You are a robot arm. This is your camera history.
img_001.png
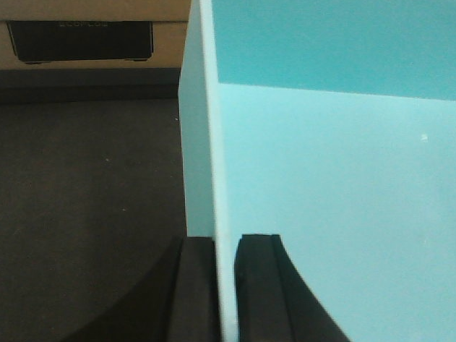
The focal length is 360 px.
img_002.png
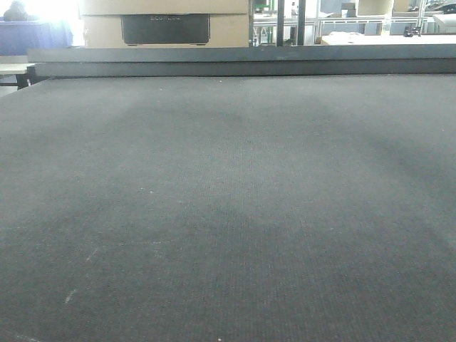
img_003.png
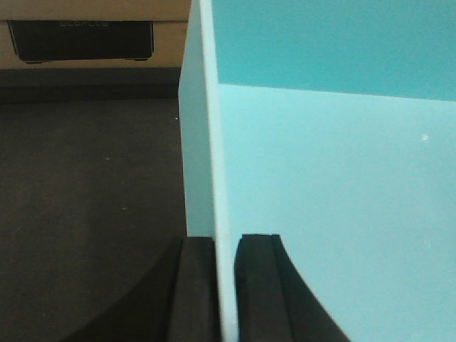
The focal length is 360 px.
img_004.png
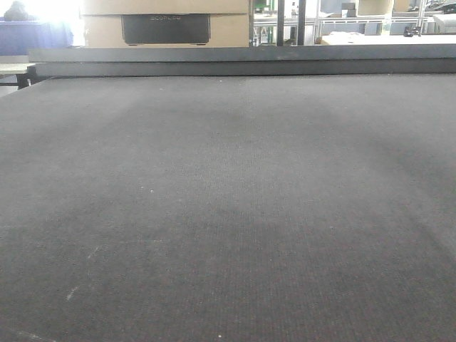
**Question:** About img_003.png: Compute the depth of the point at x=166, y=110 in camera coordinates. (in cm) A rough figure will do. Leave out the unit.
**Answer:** 76

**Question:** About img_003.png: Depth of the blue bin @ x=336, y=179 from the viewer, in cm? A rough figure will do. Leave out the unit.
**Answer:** 24

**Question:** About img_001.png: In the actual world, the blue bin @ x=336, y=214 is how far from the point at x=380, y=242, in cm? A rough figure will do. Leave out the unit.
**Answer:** 3

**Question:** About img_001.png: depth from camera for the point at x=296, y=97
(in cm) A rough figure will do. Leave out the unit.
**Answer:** 25

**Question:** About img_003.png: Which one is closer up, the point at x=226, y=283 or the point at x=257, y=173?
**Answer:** point at x=226, y=283

